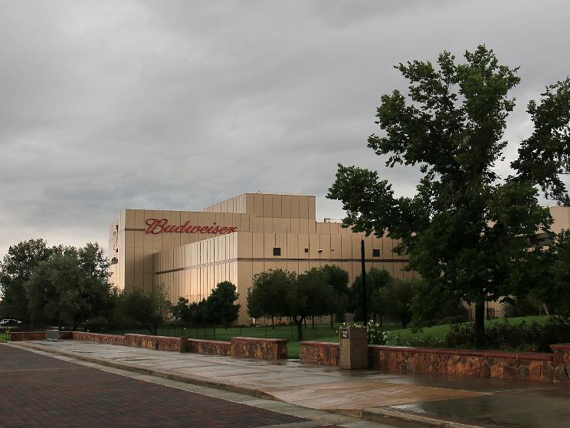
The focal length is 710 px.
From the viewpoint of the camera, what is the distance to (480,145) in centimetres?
2089

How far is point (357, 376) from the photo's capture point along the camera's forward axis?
17.9 m

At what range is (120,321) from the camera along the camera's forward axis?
67.7 m

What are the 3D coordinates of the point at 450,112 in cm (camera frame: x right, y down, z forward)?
(503, -307, 2212)

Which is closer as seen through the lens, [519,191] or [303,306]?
[519,191]

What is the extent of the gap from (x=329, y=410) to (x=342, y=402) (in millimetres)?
694

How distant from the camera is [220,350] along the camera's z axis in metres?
29.7

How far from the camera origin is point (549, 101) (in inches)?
836

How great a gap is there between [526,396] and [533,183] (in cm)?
998

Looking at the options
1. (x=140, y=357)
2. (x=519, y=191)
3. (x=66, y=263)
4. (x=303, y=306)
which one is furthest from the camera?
(x=66, y=263)

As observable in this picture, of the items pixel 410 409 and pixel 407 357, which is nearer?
pixel 410 409

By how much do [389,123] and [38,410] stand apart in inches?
530

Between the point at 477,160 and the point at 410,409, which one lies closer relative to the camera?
the point at 410,409

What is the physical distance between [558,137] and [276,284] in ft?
120

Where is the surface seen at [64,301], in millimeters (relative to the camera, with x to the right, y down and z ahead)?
(-22617, 8924, 71793)

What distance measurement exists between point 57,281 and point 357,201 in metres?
57.5

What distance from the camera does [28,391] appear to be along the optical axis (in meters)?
17.3

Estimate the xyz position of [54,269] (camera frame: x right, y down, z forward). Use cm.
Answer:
(-2435, 585, 7378)

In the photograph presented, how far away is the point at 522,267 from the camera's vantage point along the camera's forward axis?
1925 centimetres

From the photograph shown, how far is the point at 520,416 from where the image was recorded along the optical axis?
10.7 m

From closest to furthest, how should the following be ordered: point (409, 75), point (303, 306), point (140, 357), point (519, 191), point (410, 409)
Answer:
point (410, 409), point (519, 191), point (409, 75), point (140, 357), point (303, 306)

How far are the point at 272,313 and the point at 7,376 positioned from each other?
37087 mm

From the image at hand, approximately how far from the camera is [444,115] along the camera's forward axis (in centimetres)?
2199
